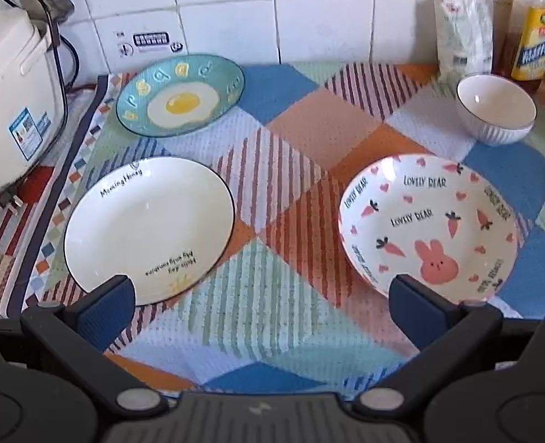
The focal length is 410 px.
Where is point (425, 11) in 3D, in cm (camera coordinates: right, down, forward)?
(24.4, -32.3, 55.8)

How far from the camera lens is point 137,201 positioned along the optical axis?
1.625 feet

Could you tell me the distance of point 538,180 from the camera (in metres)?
0.473

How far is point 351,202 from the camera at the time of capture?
0.450m

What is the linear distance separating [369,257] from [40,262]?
0.394m

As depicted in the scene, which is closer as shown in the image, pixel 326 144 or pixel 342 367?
pixel 342 367

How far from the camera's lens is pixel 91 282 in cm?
41.7

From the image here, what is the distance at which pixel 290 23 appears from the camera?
0.595 metres

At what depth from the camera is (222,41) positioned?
0.625 metres

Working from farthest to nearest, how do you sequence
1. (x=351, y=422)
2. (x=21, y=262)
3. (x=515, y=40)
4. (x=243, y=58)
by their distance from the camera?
(x=243, y=58) > (x=515, y=40) > (x=21, y=262) > (x=351, y=422)

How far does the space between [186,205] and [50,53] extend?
34.2cm

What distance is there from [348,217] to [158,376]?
281 mm

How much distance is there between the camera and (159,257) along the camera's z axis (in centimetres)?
45.1

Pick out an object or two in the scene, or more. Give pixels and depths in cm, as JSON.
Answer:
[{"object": "fried-egg plate", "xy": [180, 102], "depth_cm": 61.0}, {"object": "white plate", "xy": [150, 230], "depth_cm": 47.2}]

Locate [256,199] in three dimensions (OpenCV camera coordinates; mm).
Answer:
(-19, -26, 495)

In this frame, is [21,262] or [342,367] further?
[21,262]

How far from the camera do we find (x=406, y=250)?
42.8 cm

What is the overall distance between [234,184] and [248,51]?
265 mm
